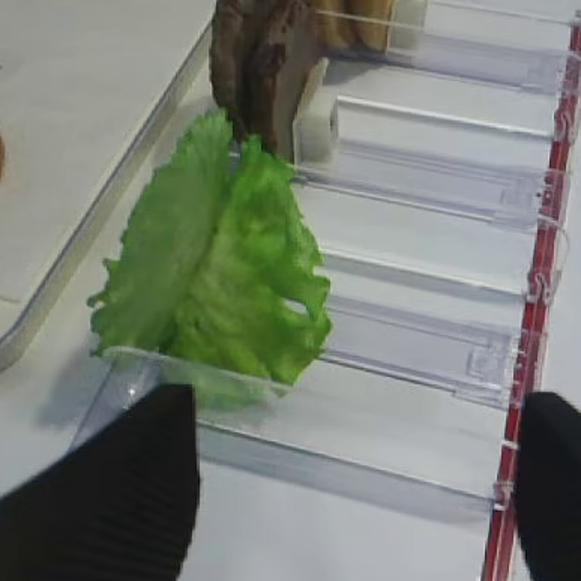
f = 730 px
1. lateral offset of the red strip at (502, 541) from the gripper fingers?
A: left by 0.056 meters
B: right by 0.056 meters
B
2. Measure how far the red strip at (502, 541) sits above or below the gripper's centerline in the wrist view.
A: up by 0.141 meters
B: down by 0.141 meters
B
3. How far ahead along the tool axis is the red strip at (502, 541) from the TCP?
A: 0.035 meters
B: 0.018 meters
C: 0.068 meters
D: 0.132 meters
D
